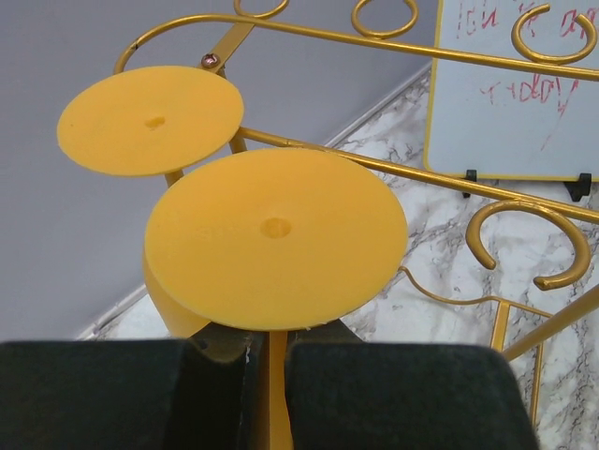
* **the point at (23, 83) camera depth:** 281 millimetres
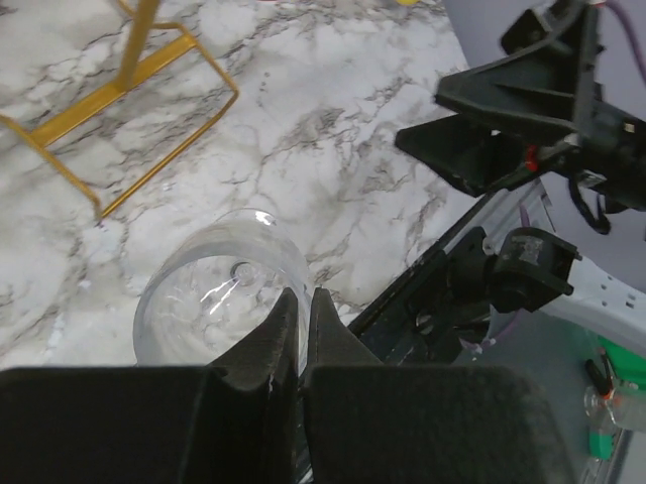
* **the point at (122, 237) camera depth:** 316 millimetres
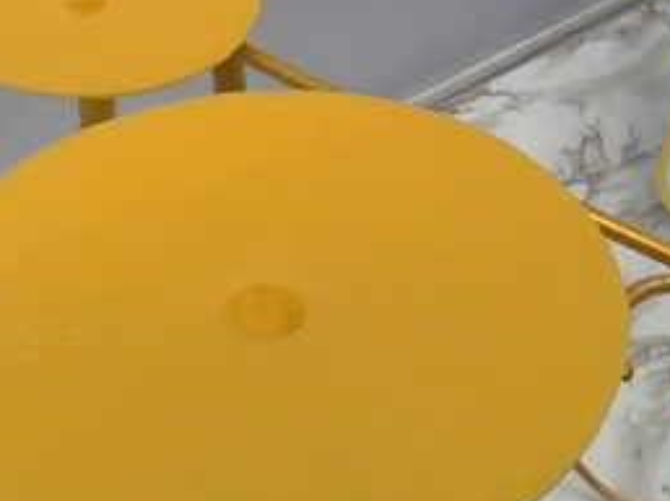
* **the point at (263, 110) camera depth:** 127 millimetres
